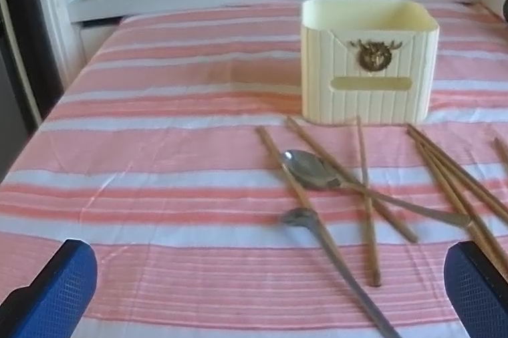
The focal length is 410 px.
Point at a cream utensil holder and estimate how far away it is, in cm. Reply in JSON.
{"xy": [367, 53], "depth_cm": 44.1}
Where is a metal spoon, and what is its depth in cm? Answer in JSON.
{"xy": [307, 167], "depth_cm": 41.4}
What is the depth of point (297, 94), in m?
0.57
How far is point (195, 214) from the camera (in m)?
0.38
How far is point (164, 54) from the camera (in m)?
0.71
